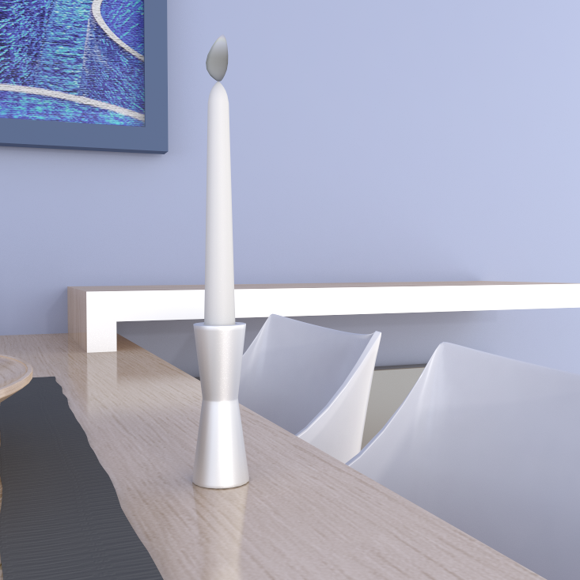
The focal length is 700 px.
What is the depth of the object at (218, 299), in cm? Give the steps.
Endpoints: (221, 36), (221, 488)
Physical span ≈ 35.3 cm
Span in the image = 488 - 36 = 452 px
Distance = focal length · physical span / span in the image = 700 · 35.3 / 452 = 54.7 cm
